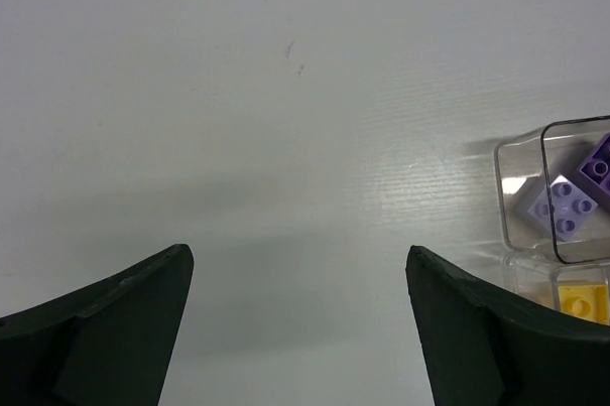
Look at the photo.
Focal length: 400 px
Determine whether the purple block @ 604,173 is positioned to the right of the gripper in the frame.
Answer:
Yes.
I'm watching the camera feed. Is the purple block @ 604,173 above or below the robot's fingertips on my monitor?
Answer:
Above.
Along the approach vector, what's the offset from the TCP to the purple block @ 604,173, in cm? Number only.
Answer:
8.8
